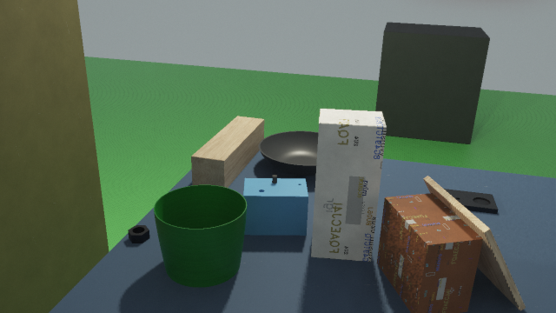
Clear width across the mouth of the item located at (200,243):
11 cm
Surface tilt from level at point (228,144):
0°
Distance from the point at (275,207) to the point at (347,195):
12 cm
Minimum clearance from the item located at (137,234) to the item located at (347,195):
23 cm
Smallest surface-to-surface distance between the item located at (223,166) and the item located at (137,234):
16 cm
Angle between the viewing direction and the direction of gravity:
67°
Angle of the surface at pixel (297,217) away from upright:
0°
